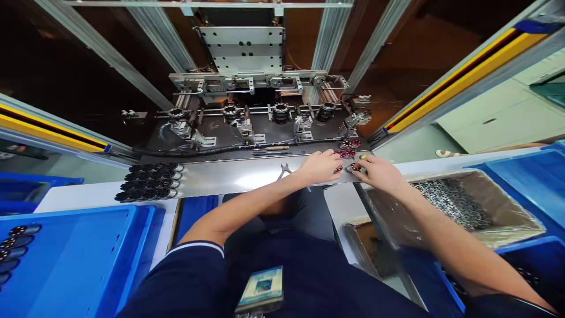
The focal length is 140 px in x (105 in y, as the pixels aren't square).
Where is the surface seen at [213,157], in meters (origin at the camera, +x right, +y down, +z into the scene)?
(-0.253, -0.010, 0.486)

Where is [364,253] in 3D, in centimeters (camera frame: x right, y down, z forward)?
(49.0, 76.1, 84.8)

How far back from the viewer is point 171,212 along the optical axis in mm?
531

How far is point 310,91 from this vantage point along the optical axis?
1.130 m

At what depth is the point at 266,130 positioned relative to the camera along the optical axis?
56.2 cm

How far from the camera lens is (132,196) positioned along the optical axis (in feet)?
1.336

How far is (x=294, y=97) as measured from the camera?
5.522 feet

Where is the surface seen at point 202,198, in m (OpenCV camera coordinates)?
(-0.571, 0.352, 0.954)

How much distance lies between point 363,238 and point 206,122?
1.258 metres

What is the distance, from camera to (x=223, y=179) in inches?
39.76

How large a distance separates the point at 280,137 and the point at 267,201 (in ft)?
1.066

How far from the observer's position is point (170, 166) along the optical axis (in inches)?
17.63

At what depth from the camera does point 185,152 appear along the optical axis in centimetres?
45.9

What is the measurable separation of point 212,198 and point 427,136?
246.1 cm

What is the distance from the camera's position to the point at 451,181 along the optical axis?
22.54 inches
